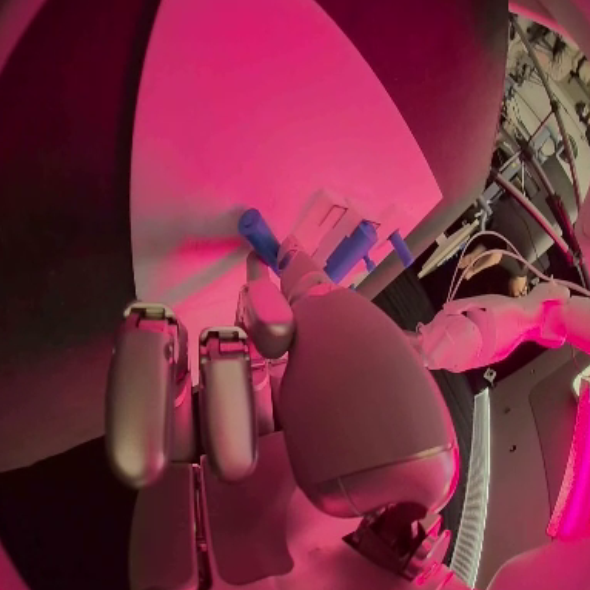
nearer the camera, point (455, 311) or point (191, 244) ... Point (191, 244).
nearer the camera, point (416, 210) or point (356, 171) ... Point (356, 171).
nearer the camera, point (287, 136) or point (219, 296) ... Point (287, 136).
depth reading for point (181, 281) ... 124 mm.
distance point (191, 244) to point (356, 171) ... 117 mm.
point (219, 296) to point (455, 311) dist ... 423 mm.
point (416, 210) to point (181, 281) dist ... 303 mm.
